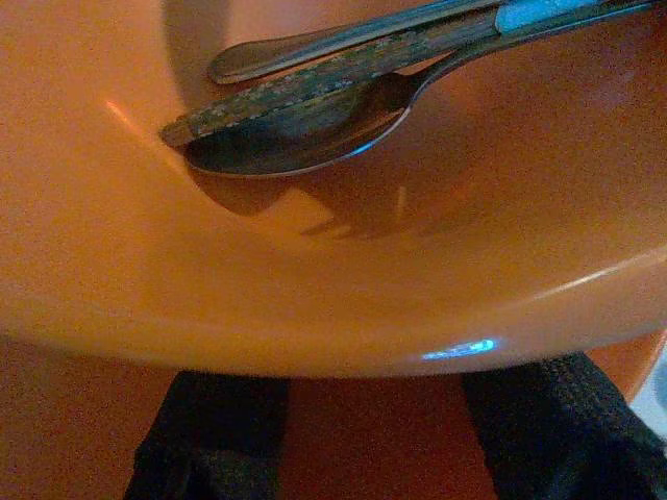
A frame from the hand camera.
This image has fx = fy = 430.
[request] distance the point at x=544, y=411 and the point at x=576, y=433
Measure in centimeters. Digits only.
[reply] 0.5
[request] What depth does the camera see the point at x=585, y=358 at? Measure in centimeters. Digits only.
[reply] 6.6
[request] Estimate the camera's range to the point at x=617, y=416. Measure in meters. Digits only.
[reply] 0.057
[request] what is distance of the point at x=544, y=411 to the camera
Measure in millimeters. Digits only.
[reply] 60
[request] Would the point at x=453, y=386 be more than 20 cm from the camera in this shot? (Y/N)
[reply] N
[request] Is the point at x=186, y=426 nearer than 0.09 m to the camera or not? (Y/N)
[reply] Y
